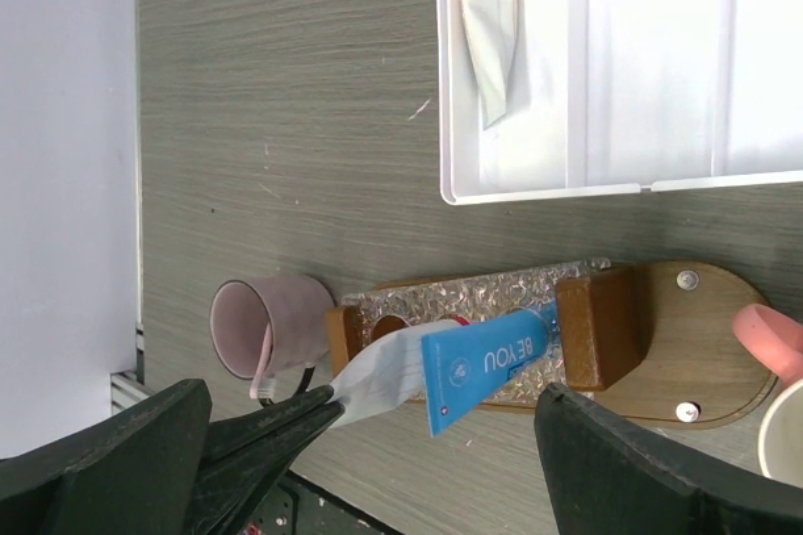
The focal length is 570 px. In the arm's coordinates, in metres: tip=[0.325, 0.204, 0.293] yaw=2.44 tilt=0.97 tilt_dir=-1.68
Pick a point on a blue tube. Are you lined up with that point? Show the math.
Blue tube: pixel (476, 354)
Spot straight below the gripper: (596, 323)
Gap right in the picture ≈ -0.037 m
Gap up in the picture ≈ -0.012 m
Picture right, in the arm's axes = (cos(yaw), sin(yaw)) = (cos(2.44), sin(2.44)) = (-0.764, 0.645)
Picture up, in the arm's axes = (-sin(yaw), cos(yaw)) = (-0.645, -0.764)
Move = gap right · picture right + gap up · picture up = -0.037 · (-0.764, 0.645) + (-0.012) · (-0.645, -0.764) = (0.036, -0.015) m
Target = tip + move = (0.325, 0.204) + (0.036, -0.015) = (0.361, 0.189) m
Distance to move = √(0.036² + (-0.015)²) = 0.039 m
Lined up (within 0.02 m)? 0.039 ≥ 0.02, so no
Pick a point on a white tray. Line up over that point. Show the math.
White tray: pixel (677, 92)
Spot straight below the gripper: (596, 323)
Gap right in the picture ≈ 0.013 m
Gap up in the picture ≈ 0.129 m
Picture right, in the arm's axes = (cos(yaw), sin(yaw)) = (cos(2.44), sin(2.44)) = (-0.764, 0.645)
Picture up, in the arm's axes = (-sin(yaw), cos(yaw)) = (-0.645, -0.764)
Move = gap right · picture right + gap up · picture up = 0.013 · (-0.764, 0.645) + 0.129 · (-0.645, -0.764) = (-0.093, -0.090) m
Target = tip + move = (0.325, 0.204) + (-0.093, -0.090) = (0.232, 0.114) m
Distance to move = √((-0.093)² + (-0.090)²) = 0.129 m
Lined up before moving (within 0.02 m)? 0.129 ≥ 0.02, so no
